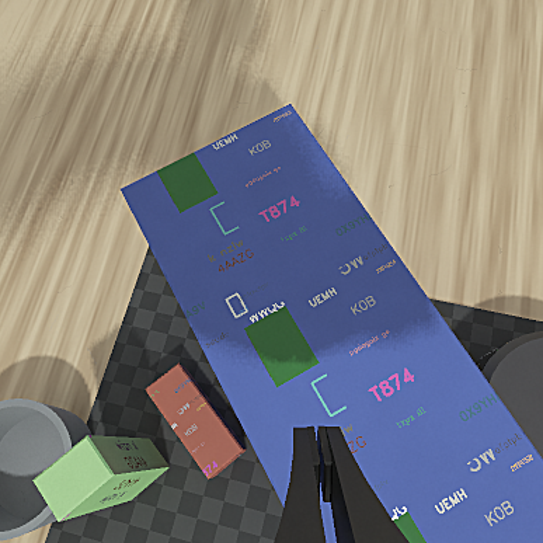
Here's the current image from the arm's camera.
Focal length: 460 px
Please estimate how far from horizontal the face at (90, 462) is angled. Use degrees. Approximately 0°.
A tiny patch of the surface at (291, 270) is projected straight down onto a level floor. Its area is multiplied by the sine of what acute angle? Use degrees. Approximately 90°.
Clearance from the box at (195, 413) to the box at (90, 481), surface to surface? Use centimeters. Approximately 1.6 cm.
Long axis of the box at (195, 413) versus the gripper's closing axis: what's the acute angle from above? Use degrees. Approximately 52°.
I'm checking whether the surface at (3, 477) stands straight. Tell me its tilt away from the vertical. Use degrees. Approximately 90°.
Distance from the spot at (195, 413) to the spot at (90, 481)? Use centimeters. Approximately 7.1 cm.
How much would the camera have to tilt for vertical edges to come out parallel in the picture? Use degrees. Approximately 68°.
